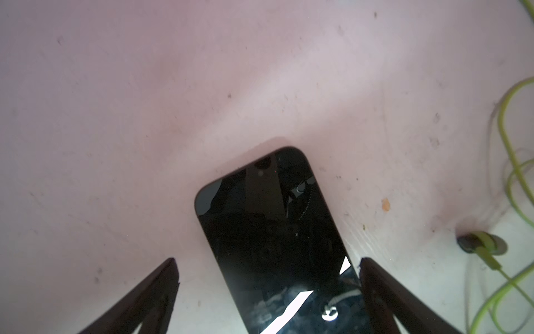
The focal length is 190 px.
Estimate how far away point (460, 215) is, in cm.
12.3
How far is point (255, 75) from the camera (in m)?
0.12
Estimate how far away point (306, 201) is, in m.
0.12
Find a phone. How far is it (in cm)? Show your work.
Location: (267, 224)
Edge pixels: (226, 283), (339, 235)
Apparent size = sqrt((339 - 226)^2 + (283 - 235)^2) = 123 px
Actual size: about 7.7 cm
Distance from the camera = focal length * actual size / apparent size = 190 * 7.7 / 123 = 11.9 cm
